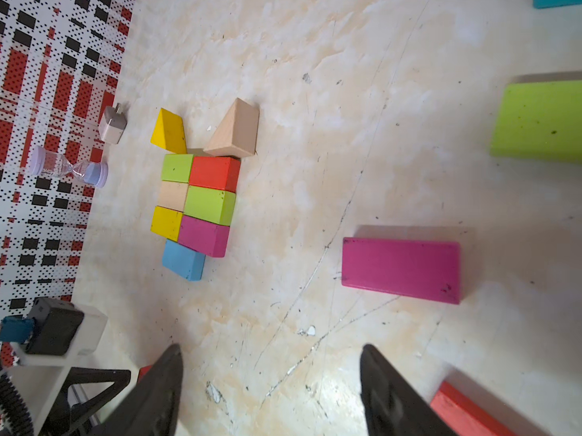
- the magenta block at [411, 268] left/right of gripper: right
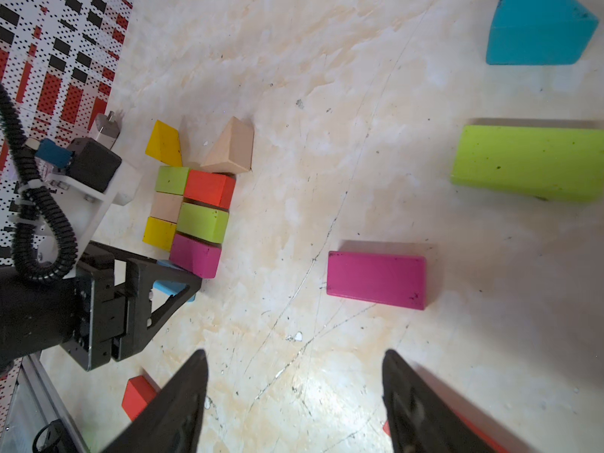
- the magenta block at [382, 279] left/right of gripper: right
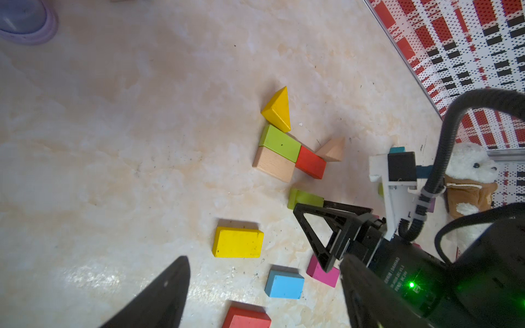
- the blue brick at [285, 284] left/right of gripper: right
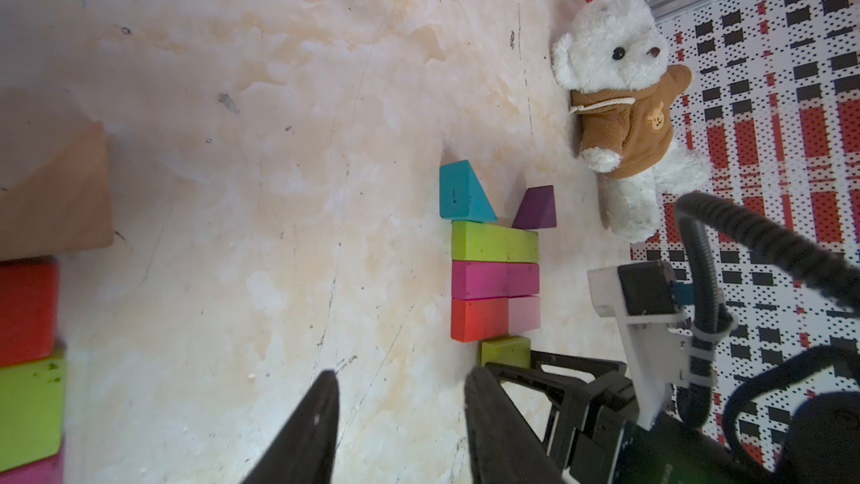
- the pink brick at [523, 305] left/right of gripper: right
